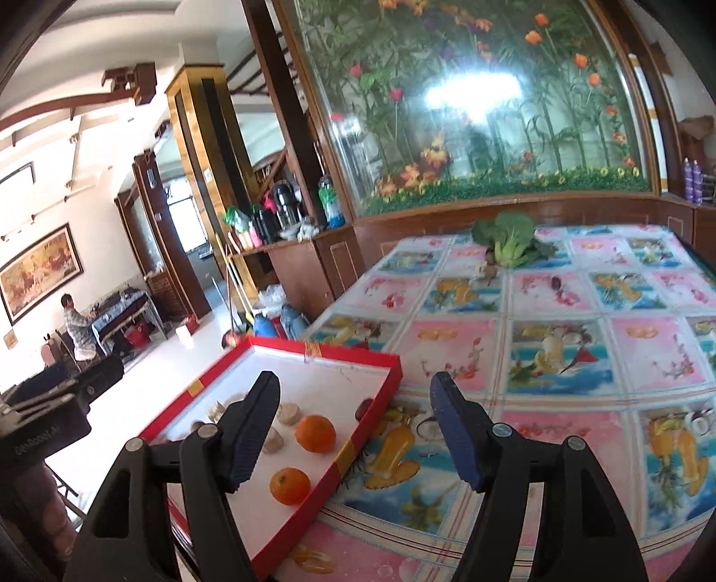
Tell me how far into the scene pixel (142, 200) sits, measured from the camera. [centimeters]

258.3

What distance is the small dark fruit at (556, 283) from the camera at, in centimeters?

32.6

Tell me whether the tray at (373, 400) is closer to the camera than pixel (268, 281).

yes

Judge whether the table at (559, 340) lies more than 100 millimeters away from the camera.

yes

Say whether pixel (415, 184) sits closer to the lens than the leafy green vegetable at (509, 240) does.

no

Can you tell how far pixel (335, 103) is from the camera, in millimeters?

1235

